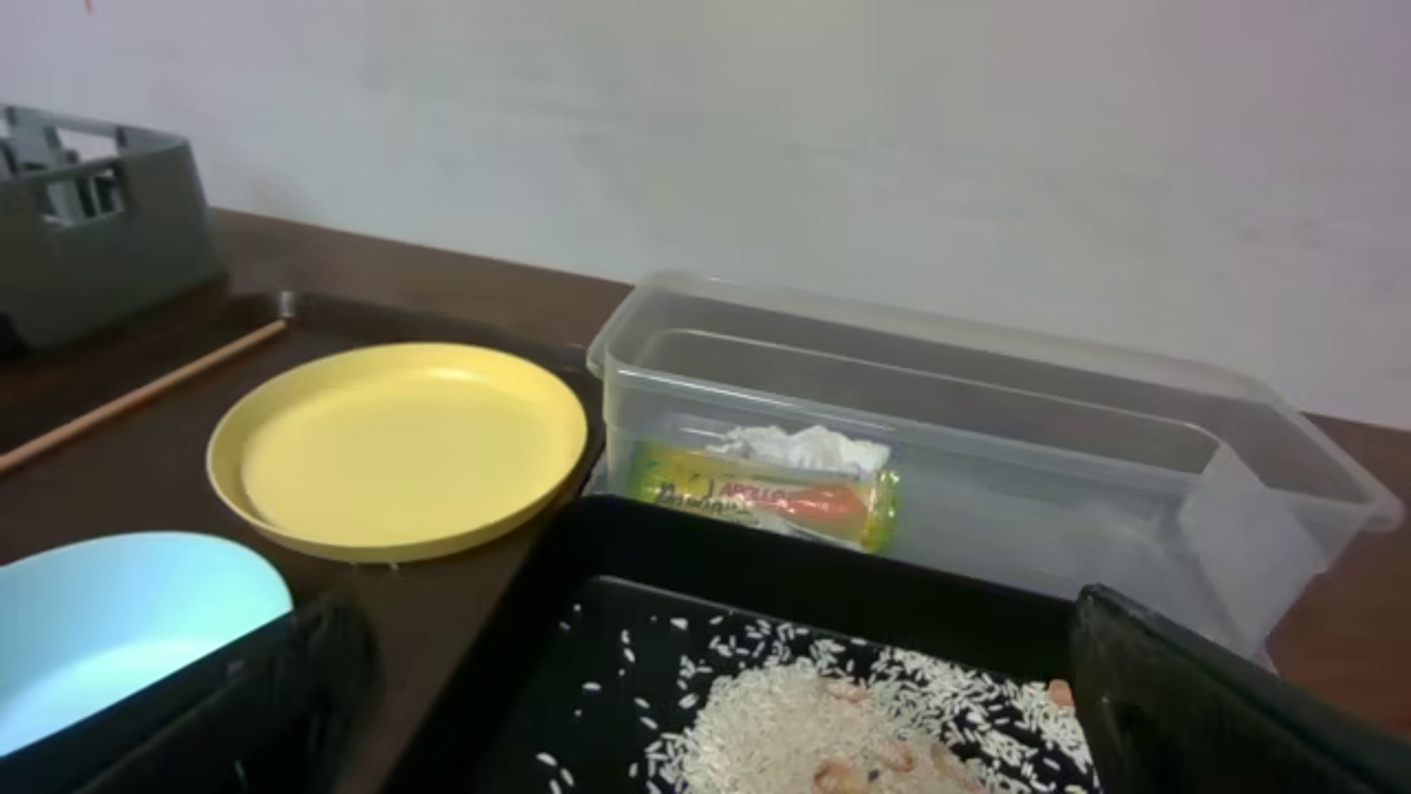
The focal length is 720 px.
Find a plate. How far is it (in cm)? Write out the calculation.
Position in the image: (393, 453)
Endpoints: (208, 453), (580, 453)
Apparent span = 580 − 208 = 372 px
Real span ≈ 18.1 cm
Distance from the camera = focal length × real span ÷ apparent span = 720 × 18.1 ÷ 372 = 35.0 cm
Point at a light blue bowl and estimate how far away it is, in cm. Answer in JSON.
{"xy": [124, 605], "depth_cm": 25.9}
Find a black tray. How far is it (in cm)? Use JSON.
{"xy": [629, 559], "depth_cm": 32.2}
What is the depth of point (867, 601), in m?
0.306
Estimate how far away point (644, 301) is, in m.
0.362
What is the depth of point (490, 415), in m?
0.423
